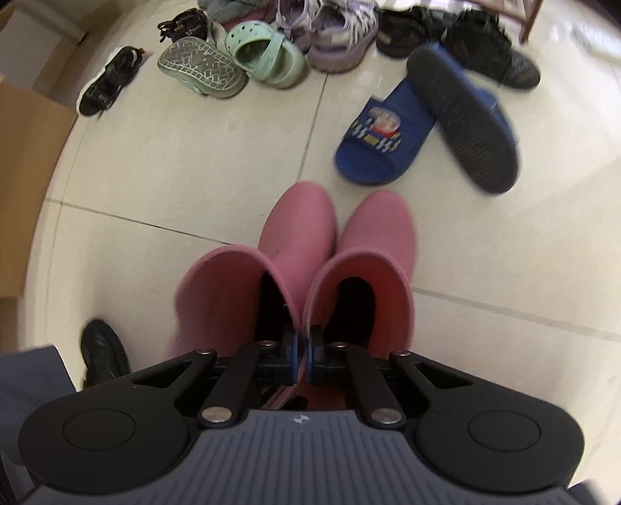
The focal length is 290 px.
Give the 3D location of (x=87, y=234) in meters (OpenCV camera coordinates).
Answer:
(-0.434, -0.057, 0.457)

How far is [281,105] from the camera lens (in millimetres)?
369

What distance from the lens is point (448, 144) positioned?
30.9 centimetres

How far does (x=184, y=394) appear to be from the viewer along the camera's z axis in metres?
0.063

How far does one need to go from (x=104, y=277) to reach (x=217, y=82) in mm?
381

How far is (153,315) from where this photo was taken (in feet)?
1.296

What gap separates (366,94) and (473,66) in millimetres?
172

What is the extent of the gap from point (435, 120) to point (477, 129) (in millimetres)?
71

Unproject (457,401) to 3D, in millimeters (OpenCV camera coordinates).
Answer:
(36, 33, 56)

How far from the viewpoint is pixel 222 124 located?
0.392 meters

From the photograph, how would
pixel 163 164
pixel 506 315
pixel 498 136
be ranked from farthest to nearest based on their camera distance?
1. pixel 163 164
2. pixel 506 315
3. pixel 498 136

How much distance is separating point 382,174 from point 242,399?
0.299 meters

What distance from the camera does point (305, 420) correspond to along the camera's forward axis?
2.17 inches

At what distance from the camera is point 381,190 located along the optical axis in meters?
0.319

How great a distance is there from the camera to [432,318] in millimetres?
302

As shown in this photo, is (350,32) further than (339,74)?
No

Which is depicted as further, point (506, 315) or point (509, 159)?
point (506, 315)

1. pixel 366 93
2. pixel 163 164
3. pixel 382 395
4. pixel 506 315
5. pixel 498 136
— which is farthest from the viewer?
pixel 163 164

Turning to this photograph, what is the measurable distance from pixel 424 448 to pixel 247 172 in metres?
0.378

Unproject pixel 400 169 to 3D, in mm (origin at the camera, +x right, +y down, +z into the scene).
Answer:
(110, -107, 305)

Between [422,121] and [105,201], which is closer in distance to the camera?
[422,121]

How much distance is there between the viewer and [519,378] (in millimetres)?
265

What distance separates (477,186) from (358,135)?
15.7 centimetres
